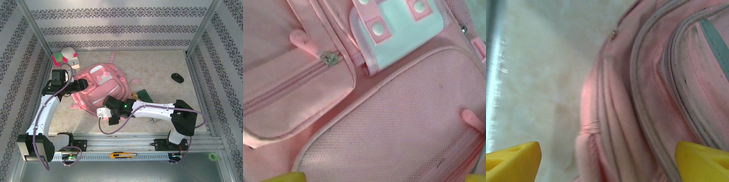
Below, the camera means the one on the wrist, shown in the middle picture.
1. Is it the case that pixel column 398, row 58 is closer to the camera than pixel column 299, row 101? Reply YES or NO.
NO
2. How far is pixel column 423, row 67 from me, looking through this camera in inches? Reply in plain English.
The distance from the camera to pixel column 423, row 67 comes out to 10.7 in.
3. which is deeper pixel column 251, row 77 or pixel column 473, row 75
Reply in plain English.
When pixel column 251, row 77 and pixel column 473, row 75 are compared by camera distance, the farther is pixel column 473, row 75.
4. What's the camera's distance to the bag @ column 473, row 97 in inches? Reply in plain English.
From the viewpoint of this photo, the bag @ column 473, row 97 is 11.3 in away.
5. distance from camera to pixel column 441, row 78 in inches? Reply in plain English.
The depth of pixel column 441, row 78 is 10.9 in.
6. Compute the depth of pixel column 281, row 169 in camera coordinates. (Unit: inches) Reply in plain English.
The estimated depth of pixel column 281, row 169 from the camera is 7.8 in.
